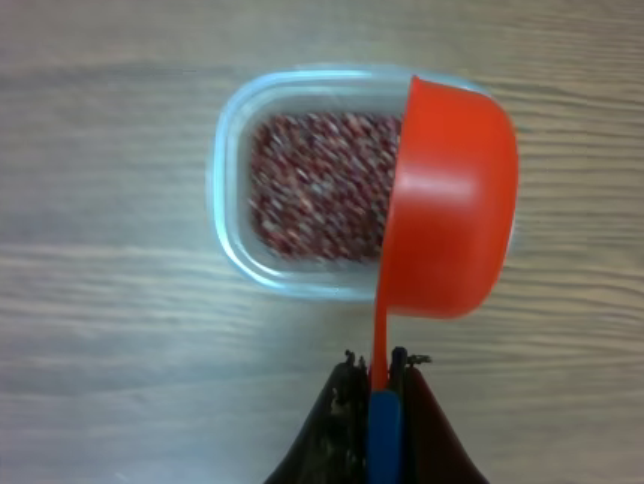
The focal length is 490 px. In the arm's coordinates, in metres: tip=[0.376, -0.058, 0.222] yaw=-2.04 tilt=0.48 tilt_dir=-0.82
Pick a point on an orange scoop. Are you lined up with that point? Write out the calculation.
Orange scoop: at (457, 164)
Where the gripper would land: (338, 286)
Error right in the picture ≈ 0.015 m
Error up in the picture ≈ 0.046 m
Picture right, in the arm's axes = (cos(yaw), sin(yaw)) = (cos(-2.04), sin(-2.04)) = (-0.452, -0.892)
Picture up, in the arm's axes = (-sin(yaw), cos(yaw)) = (0.892, -0.452)
Move = error right · picture right + error up · picture up = 0.015 · (-0.452, -0.892) + 0.046 · (0.892, -0.452) = (0.034, -0.034) m
Target = tip + move = (0.376, -0.058) + (0.034, -0.034) = (0.410, -0.092) m
Length of the move = √(0.034² + (-0.034)²) = 0.048 m
Lined up (within 0.02 m)? 0.048 ≥ 0.02, so no
